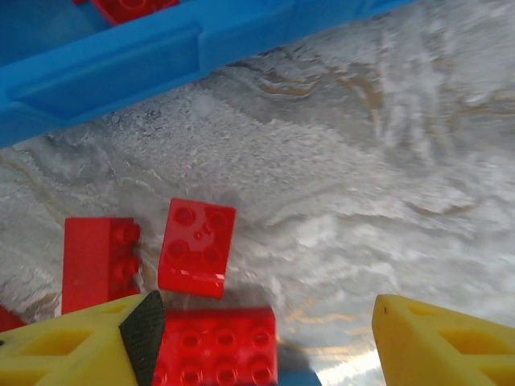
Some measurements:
claw alignment to the red brick at pixel [218, 348]	1 in left, 2 in down
